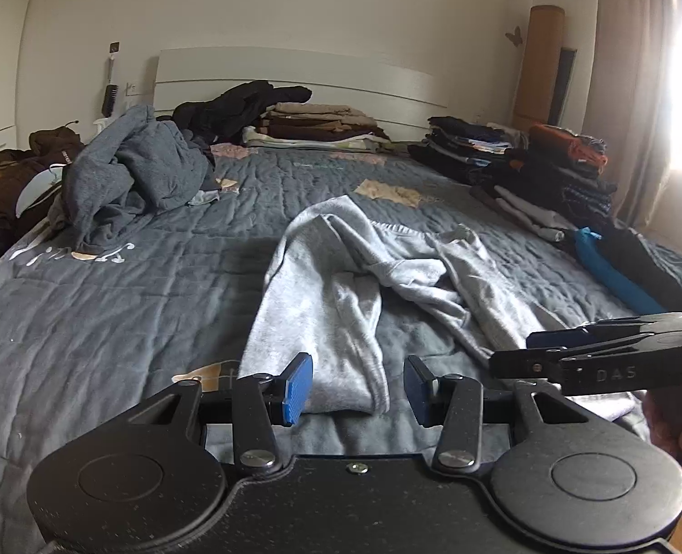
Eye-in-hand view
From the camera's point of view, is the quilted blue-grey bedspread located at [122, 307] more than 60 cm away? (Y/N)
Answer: N
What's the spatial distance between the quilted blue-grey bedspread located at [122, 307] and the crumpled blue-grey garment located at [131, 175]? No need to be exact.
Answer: 30 cm
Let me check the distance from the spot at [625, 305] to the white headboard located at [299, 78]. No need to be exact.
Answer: 180 cm
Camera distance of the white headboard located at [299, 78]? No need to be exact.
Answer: 163 cm
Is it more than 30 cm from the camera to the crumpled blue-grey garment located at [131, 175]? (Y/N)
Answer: Y
